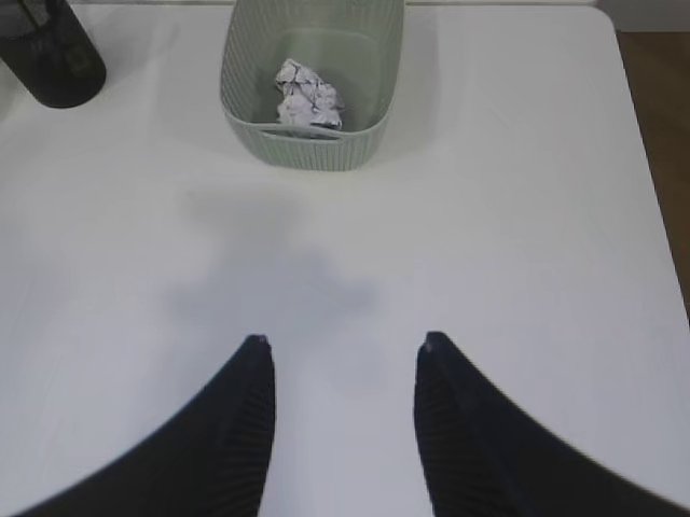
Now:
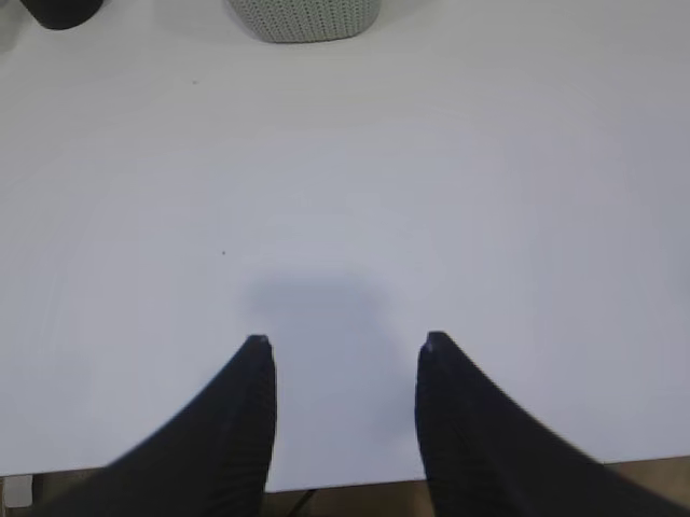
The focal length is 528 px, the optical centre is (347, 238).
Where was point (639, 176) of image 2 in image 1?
[584, 358]
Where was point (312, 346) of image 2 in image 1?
[281, 490]
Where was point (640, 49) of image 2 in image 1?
[600, 231]
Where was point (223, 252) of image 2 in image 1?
hidden
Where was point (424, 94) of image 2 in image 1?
[407, 243]
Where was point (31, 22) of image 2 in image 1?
[26, 94]
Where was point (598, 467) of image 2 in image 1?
on the gripper
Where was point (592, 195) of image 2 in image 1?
[542, 371]
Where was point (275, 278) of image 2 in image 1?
hidden
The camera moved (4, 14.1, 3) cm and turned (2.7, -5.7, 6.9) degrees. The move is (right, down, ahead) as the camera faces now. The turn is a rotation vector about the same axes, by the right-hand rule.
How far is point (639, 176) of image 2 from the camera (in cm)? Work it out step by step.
Same point in image 1: (584, 358)
Lens distortion: small
Without the rotation = (584, 358) rotated by (-2.7, 5.7, -6.9) degrees = (669, 357)
Parallax in y = 357 − 176 = 181 px
Pixels from centre = 357 − 238 = 119 px
Depth = (focal length × move down − pixels from centre × move ahead) / parallax = (528 × 14.1 − 119 × 3) / 181 = (7444.8 − 357) / 181 = 7087.8 / 181 = 39.2 cm
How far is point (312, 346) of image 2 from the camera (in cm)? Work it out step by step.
Same point in image 1: (281, 490)
Lens distortion: small
Without the rotation = (281, 490) rotated by (-2.7, 5.7, -6.9) degrees = (366, 523)
Parallax in y = 523 − 346 = 177 px
Pixels from centre = 523 − 238 = 285 px
Depth = (focal length × move down − pixels from centre × move ahead) / parallax = (528 × 14.1 − 285 × 3) / 177 = (7444.8 − 855) / 177 = 6589.8 / 177 = 37.2 cm
